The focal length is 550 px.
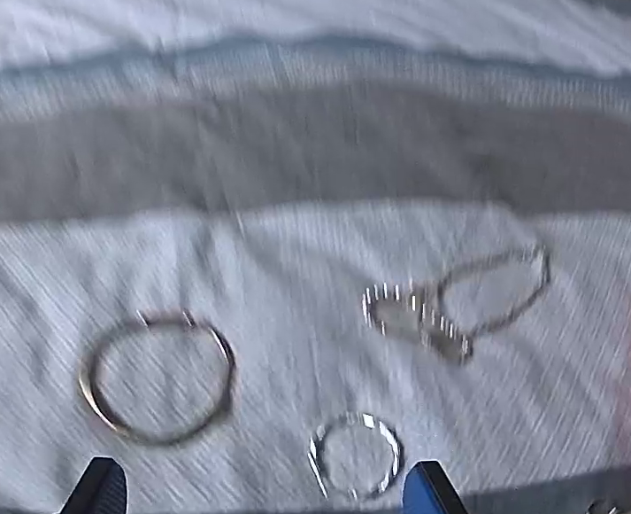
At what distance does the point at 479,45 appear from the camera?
1.810 ft

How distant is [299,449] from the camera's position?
22.5 cm

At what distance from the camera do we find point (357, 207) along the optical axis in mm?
333

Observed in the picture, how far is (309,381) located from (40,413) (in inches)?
5.03

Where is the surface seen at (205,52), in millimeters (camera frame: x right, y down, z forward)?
(-98, -194, 482)

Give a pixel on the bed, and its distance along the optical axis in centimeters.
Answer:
[164,97], 42.3 centimeters

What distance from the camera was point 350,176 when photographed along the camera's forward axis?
355 millimetres

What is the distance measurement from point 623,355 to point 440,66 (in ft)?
1.063

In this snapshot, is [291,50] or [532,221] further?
[291,50]

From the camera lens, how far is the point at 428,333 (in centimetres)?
27.2

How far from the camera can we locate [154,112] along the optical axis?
16.03 inches

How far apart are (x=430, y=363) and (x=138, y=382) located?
140 millimetres

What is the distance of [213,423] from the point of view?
0.230 metres

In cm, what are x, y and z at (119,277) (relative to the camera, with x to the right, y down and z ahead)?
(-10.7, 1.0, 28.5)

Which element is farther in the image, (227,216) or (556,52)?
(556,52)

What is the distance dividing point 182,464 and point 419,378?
11.6 centimetres

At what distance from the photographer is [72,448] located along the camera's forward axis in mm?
213

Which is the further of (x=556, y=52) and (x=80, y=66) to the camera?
(x=556, y=52)
